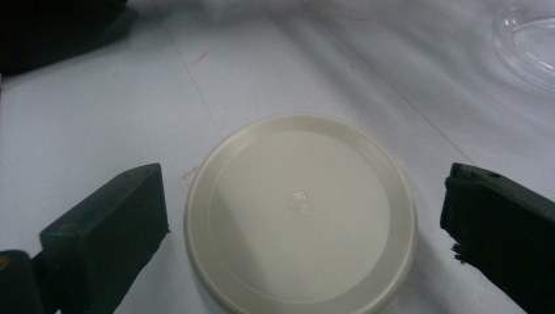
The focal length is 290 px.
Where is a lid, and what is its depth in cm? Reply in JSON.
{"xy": [301, 216], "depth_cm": 11.8}
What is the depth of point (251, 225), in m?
0.117
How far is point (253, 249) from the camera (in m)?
0.112
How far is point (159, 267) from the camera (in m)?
0.111
